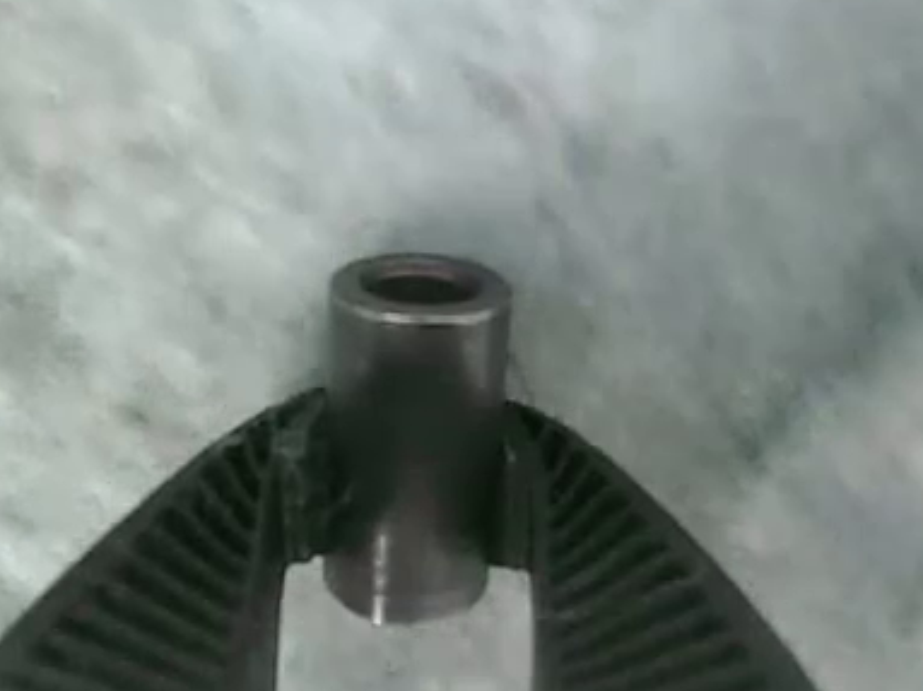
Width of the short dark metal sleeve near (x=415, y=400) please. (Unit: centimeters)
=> Close to 1.7 cm.
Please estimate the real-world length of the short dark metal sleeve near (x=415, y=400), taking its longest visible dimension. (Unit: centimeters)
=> around 3.9 cm
